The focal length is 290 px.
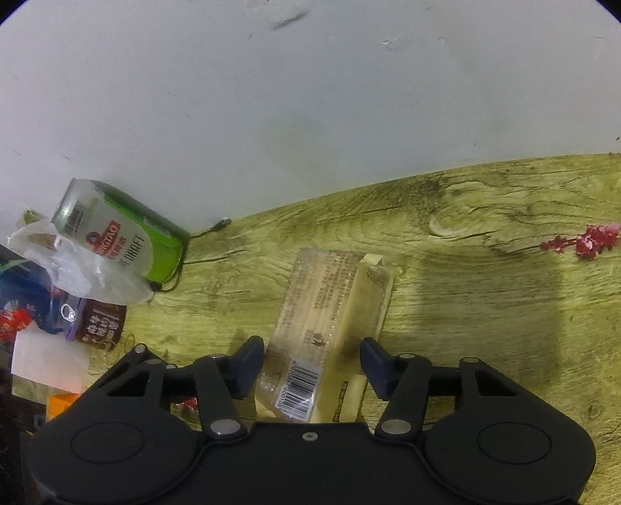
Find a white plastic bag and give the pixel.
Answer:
(78, 268)

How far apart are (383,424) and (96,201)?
11.85 inches

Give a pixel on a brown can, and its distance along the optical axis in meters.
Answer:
[101,324], 0.323 meters

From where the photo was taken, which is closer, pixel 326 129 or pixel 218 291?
pixel 326 129

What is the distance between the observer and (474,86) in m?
0.12

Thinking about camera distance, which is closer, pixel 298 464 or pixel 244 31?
pixel 298 464

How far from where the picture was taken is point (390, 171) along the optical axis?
205 millimetres

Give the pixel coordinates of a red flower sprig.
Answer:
(582, 241)

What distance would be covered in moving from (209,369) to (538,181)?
0.22 metres

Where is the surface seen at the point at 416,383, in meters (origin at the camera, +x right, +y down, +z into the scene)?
(0.030, 0.032, 0.076)

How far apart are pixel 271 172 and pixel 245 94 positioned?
0.252 feet

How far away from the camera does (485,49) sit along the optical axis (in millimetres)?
98

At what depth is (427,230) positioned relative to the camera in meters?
0.18

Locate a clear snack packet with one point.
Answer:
(322, 303)

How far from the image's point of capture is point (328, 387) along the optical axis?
136mm

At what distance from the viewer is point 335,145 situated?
0.19 m

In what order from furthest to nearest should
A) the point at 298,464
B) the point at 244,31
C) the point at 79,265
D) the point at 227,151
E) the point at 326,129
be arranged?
the point at 79,265 → the point at 227,151 → the point at 326,129 → the point at 244,31 → the point at 298,464

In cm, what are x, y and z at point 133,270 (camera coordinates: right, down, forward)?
(-20.2, -0.2, 28.6)

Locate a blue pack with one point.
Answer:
(23, 295)

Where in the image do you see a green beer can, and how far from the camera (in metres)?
(117, 233), 0.247 metres

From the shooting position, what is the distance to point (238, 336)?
0.764 feet

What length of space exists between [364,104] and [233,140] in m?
0.10

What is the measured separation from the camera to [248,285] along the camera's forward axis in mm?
249
